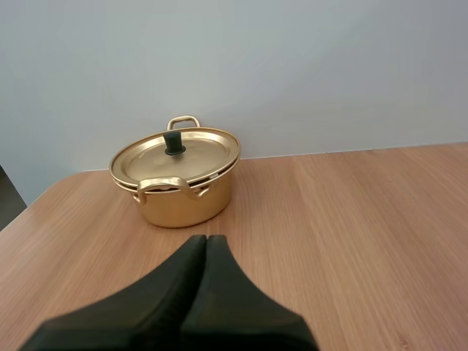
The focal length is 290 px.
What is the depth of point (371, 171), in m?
0.427
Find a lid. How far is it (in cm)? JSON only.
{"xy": [201, 150], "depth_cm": 37.2}
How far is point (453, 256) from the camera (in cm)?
27.8
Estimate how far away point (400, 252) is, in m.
0.288
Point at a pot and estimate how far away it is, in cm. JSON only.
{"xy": [183, 208], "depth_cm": 32.3}
